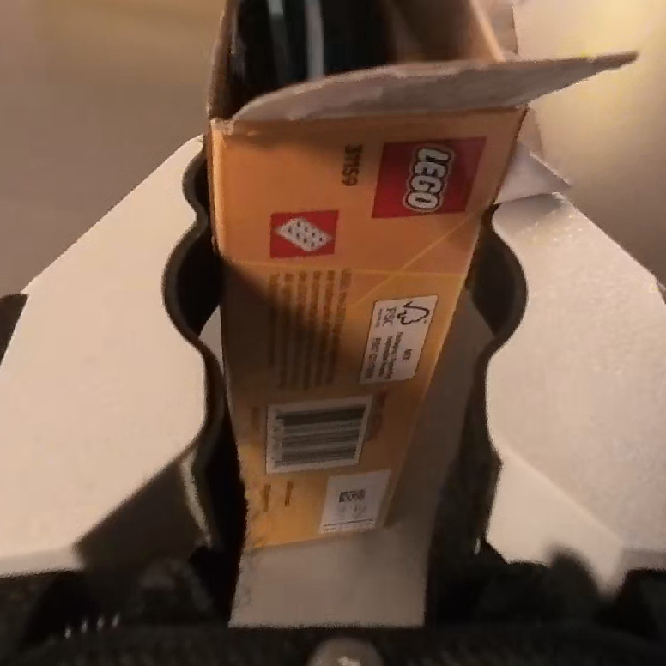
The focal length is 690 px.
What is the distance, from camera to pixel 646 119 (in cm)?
34.4

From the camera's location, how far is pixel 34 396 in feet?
0.265

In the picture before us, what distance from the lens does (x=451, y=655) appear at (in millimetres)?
57

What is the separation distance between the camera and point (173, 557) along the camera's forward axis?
0.246 feet

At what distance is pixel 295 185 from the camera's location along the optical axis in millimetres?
97
